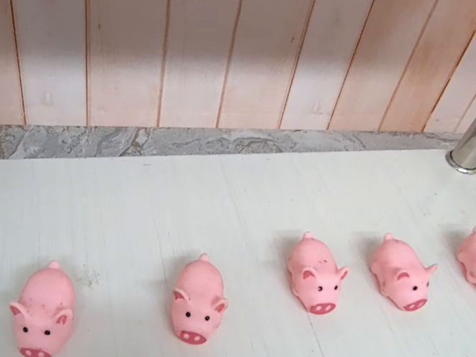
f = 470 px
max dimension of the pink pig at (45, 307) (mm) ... 43
